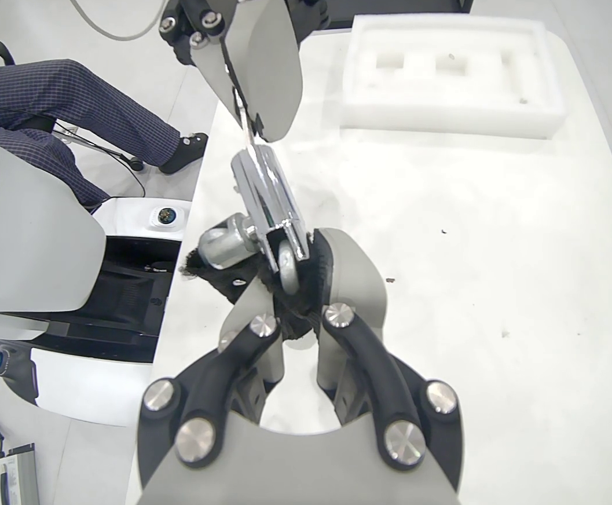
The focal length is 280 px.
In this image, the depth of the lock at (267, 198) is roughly 4 in.
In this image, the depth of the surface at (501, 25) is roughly 15 in.
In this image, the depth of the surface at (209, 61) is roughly 5 in.
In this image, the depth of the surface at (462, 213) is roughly 14 in.
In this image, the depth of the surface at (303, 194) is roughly 16 in.
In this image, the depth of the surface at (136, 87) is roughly 60 in.
